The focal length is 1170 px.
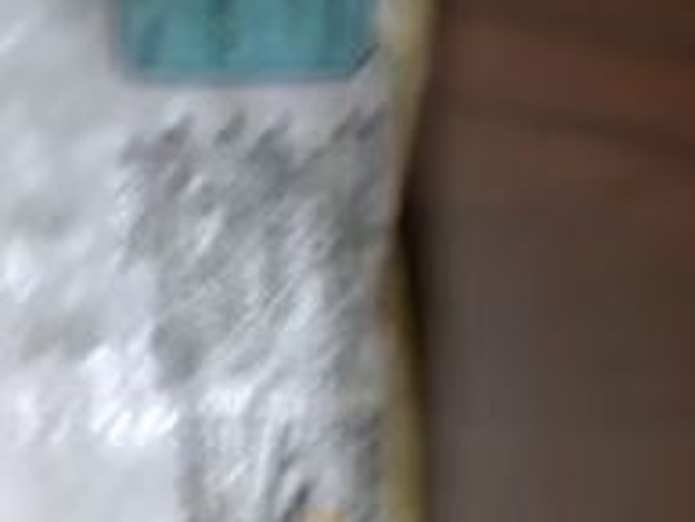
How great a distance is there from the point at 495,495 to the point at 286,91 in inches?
4.10

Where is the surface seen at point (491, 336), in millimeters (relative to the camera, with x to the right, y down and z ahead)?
(25, 13, 209)

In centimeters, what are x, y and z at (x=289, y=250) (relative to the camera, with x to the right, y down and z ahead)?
(-0.8, -0.2, 15.7)

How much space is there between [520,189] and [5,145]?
0.087 meters

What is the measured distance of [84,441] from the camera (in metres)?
0.171

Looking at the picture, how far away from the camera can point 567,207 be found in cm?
19.9

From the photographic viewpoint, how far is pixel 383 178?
159 millimetres

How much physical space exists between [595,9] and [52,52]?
0.287 feet

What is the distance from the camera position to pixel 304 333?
0.532 feet

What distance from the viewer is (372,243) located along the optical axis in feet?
0.529

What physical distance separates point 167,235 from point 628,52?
0.082 meters

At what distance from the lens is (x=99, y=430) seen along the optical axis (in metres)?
0.169

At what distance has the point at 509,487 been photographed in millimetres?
221

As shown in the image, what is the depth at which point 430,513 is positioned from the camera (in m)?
0.224

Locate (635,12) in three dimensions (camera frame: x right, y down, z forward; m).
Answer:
(0.046, -0.040, 0.186)

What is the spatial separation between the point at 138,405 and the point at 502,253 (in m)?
0.070

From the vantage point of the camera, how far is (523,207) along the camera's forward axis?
0.199 m
